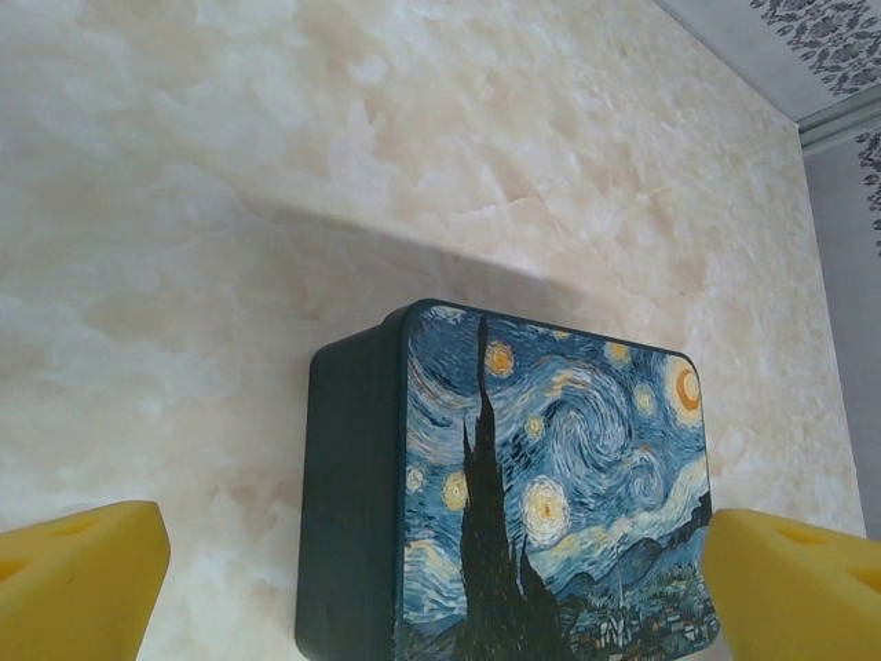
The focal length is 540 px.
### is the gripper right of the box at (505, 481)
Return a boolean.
False

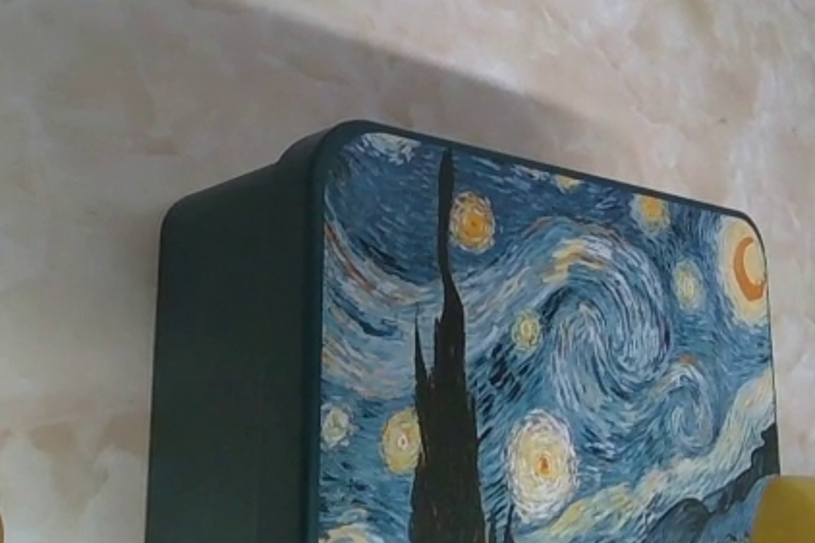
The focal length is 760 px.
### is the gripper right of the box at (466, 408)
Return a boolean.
False

